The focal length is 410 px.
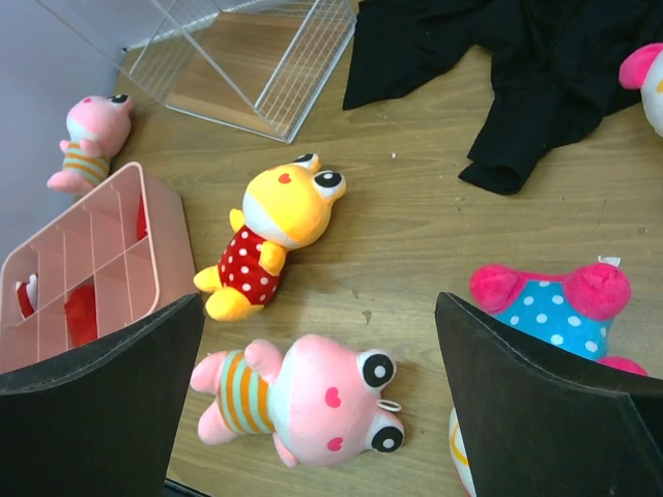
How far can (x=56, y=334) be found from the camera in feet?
1.80

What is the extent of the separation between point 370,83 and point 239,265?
28.0 cm

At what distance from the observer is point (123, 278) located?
1.757 feet

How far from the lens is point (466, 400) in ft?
0.38

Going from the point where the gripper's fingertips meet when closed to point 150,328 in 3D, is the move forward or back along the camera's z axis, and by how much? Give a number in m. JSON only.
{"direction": "back", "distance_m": 0.039}

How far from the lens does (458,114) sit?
455 mm

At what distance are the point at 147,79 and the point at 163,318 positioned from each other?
0.80 metres

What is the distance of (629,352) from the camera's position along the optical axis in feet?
1.06

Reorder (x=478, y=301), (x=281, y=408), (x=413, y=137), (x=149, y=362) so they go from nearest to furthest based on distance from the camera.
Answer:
(x=149, y=362), (x=478, y=301), (x=281, y=408), (x=413, y=137)

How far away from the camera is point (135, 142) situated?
720 millimetres

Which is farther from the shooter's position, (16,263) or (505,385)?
(16,263)

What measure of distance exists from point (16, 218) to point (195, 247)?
40.1cm

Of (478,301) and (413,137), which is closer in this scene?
(478,301)

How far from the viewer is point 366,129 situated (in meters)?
0.50

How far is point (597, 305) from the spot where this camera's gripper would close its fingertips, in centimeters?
22.4

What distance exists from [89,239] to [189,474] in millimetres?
366

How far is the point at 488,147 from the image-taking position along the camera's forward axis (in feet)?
1.35

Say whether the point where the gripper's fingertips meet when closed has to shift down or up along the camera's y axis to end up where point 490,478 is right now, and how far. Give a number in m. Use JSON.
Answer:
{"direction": "down", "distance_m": 0.037}

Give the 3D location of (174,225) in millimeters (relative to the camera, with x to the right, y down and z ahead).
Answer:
(-219, -35, 555)

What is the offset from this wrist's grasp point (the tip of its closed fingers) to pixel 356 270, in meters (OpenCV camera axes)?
(0.031, 0.002, 0.301)

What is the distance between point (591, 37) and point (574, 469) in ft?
1.42

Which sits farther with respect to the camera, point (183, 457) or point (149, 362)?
point (183, 457)

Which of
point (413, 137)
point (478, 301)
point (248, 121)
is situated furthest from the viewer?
point (248, 121)

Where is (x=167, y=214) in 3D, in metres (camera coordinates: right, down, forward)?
(-0.226, -0.049, 0.550)

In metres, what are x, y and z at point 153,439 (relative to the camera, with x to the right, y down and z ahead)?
(-0.049, 0.051, 0.109)

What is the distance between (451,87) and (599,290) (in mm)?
296

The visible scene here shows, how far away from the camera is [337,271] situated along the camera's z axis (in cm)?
46.0
